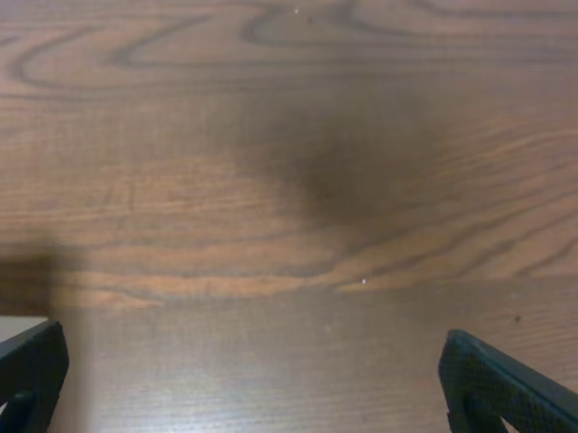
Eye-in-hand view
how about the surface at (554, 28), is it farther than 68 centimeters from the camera No
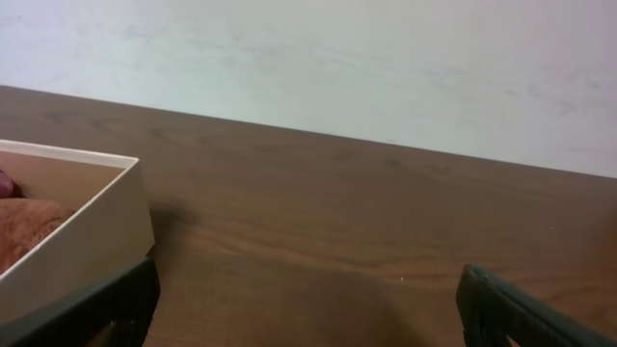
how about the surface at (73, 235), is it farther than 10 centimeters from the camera Yes
